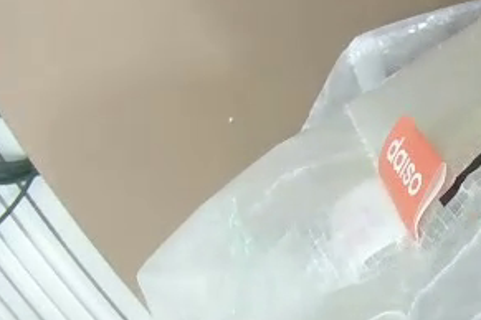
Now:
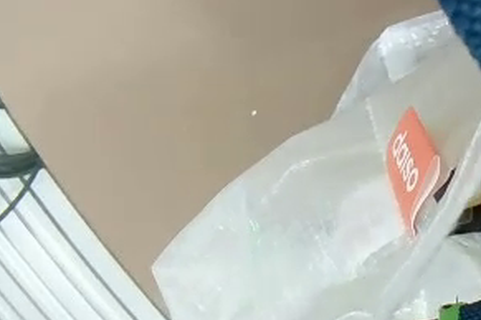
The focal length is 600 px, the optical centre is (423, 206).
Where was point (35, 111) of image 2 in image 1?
[25, 117]
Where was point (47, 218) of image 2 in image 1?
[43, 224]
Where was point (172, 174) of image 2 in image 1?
[155, 178]
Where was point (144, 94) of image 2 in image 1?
[127, 101]
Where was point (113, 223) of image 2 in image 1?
[99, 225]
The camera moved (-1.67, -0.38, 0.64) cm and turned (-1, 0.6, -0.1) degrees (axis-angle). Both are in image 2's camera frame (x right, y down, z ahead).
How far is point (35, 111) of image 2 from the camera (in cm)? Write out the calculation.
Same point in image 1: (25, 117)
Lens distortion: too large to triangulate
Depth by eye ≈ 25.4 cm
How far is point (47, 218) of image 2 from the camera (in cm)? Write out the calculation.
Same point in image 1: (43, 224)
Lens distortion: too large to triangulate
Depth by eye ≈ 49.2 cm
